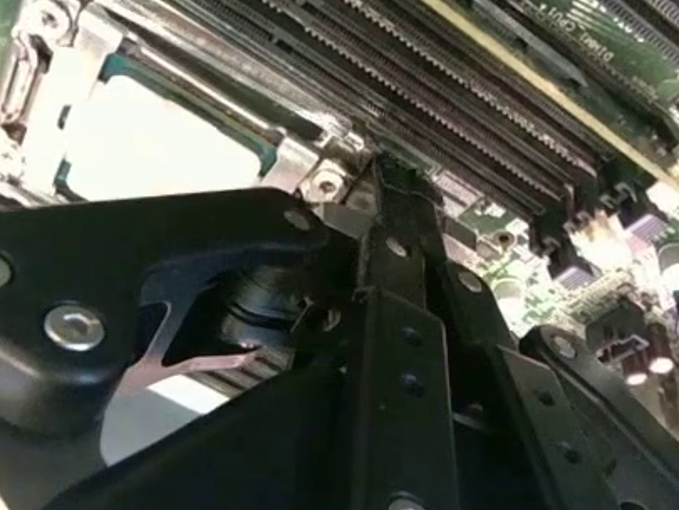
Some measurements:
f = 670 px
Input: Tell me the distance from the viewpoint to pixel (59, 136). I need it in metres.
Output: approx. 0.158 m
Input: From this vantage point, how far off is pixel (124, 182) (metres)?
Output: approx. 0.163 m
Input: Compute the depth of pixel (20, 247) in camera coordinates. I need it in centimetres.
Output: approx. 7.7 cm
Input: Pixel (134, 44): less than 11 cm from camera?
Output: nope
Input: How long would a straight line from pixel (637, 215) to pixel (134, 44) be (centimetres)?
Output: approx. 10.9 cm
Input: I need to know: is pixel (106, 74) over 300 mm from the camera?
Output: nope
